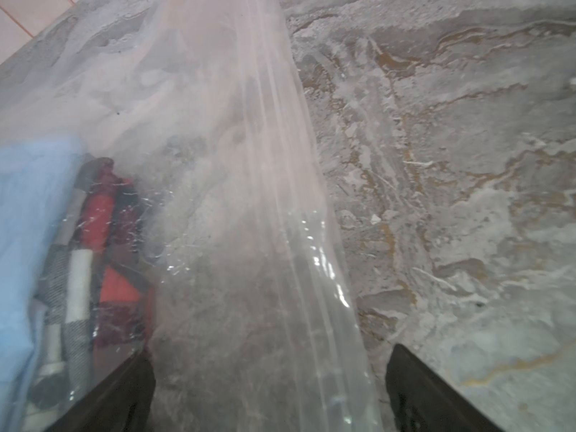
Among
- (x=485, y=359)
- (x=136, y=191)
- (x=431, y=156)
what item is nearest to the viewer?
(x=485, y=359)

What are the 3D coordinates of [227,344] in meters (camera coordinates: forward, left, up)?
(0.145, 0.038, -0.074)

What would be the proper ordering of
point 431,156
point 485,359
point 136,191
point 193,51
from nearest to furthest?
point 485,359, point 431,156, point 136,191, point 193,51

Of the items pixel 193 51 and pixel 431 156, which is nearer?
pixel 431 156

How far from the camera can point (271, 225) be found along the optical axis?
0.527ft

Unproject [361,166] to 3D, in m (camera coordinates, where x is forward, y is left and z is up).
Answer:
(0.162, -0.047, 0.030)

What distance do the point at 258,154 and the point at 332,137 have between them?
5.3cm

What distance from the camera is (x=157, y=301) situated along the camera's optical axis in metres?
0.159

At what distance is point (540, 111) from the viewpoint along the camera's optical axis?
0.509 feet

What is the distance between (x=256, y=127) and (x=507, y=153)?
158 mm

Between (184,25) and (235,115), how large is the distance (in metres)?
0.130

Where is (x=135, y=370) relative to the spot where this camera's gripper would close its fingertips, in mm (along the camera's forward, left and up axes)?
(-15, 45, 2)

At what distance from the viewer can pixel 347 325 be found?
137 millimetres

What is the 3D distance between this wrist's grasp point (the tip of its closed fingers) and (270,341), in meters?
0.051

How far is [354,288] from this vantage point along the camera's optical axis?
5.57 inches

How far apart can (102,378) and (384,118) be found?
0.803 ft

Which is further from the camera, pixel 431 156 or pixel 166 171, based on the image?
pixel 166 171

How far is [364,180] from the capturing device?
0.159 metres

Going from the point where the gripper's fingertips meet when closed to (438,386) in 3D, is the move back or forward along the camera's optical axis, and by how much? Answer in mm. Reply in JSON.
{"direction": "back", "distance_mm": 21}

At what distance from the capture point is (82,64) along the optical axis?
0.258 meters

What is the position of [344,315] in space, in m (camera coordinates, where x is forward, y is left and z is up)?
(0.138, -0.031, -0.052)

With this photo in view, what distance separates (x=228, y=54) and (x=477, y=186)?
21.0 cm

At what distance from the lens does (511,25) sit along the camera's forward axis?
175 mm

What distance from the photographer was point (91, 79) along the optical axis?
0.800ft

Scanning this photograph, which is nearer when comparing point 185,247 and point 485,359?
point 485,359

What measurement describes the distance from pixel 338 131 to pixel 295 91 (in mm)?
49

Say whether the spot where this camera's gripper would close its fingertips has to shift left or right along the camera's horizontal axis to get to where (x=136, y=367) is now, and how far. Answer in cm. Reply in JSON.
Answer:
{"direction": "left", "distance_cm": 4.6}
